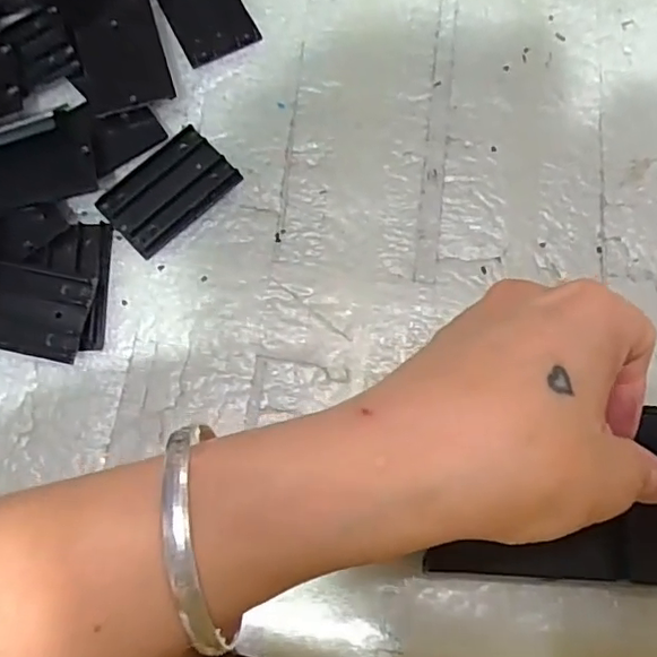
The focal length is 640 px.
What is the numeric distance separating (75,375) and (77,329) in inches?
0.75

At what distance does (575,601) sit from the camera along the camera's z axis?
0.767 feet

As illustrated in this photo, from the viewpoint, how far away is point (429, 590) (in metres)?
0.236

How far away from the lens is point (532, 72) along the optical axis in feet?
0.959

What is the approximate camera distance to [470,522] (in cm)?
14.9

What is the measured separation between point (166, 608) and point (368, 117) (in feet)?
0.730

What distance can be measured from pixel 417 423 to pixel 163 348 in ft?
0.465

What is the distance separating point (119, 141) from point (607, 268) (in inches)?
8.50

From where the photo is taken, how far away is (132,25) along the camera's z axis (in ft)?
0.968

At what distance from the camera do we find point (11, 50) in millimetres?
286

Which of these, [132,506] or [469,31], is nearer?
[132,506]

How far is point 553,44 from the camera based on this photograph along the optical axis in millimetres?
296

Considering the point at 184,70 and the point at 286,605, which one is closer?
the point at 286,605

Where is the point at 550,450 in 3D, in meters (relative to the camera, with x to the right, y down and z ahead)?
(0.053, 0.029, 0.152)

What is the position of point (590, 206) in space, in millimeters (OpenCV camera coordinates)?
(114, -53, 275)

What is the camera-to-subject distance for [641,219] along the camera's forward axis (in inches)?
10.76

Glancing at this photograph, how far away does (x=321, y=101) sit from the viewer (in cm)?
29.3

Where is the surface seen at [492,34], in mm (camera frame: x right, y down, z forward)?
(77, -139, 299)

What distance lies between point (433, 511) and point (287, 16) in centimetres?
25.1

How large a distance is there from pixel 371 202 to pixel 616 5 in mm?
158

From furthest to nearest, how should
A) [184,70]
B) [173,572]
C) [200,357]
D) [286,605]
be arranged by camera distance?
[184,70]
[200,357]
[286,605]
[173,572]

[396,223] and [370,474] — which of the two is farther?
[396,223]

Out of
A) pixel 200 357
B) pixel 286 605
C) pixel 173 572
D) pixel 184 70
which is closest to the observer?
pixel 173 572
